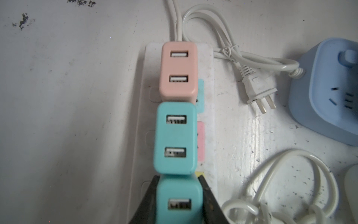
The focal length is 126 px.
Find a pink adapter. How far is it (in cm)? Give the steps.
Pixel: (178, 74)
Edges: (177, 101), (181, 41)
Span in the image = sqrt((181 - 177)**2 + (101 - 41)**2) = 60 px
Physical span ~ 4.1 cm
Depth = focal length * physical span / span in the image = 126 * 4.1 / 60 = 8.6 cm
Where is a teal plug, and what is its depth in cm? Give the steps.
Pixel: (179, 201)
Edges: (156, 199), (203, 199)
Span in the image = 203 - 156 = 47 px
Physical span ~ 2.5 cm
Depth = focal length * physical span / span in the image = 126 * 2.5 / 47 = 6.7 cm
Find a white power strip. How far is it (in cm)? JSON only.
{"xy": [208, 116], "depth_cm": 12.3}
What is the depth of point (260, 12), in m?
0.185
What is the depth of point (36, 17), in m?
0.197
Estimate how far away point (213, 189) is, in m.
0.109
